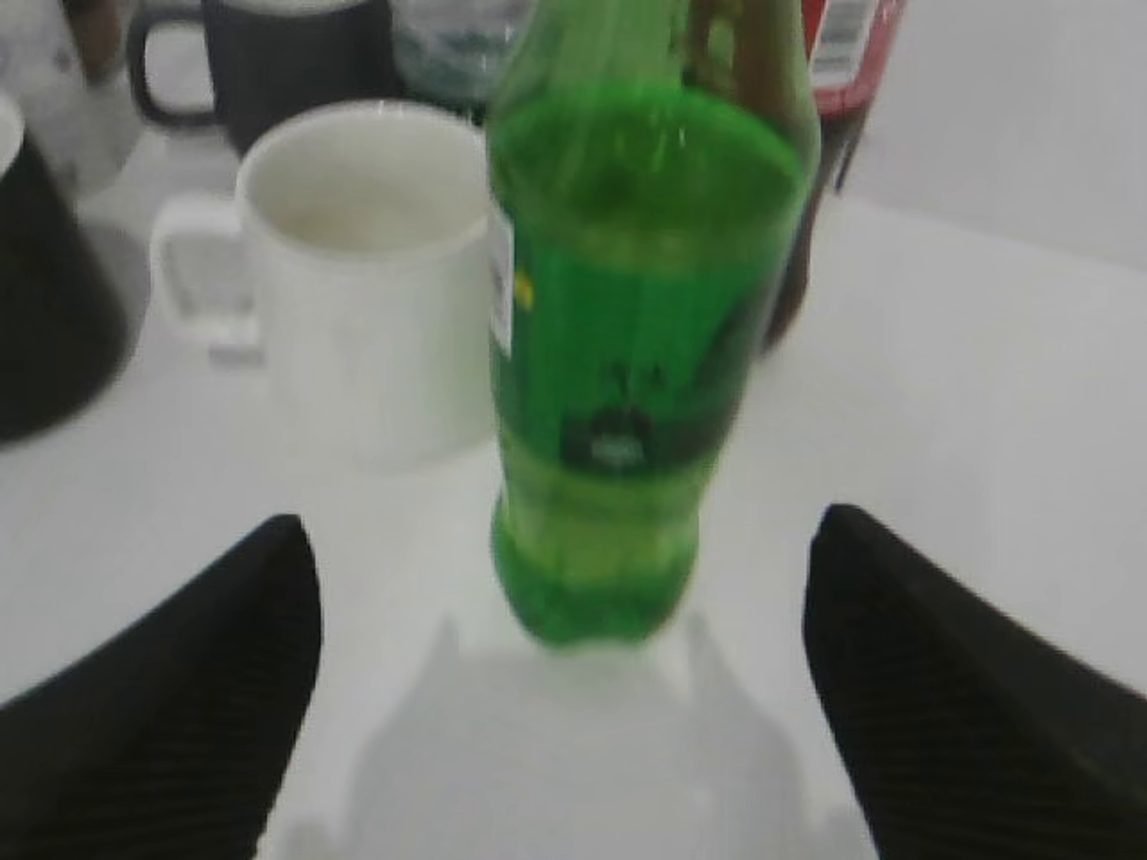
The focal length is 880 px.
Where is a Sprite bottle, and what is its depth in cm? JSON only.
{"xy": [629, 343], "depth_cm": 14.8}
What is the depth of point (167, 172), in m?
0.371
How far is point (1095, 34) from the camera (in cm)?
32.7
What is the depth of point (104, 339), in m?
0.295
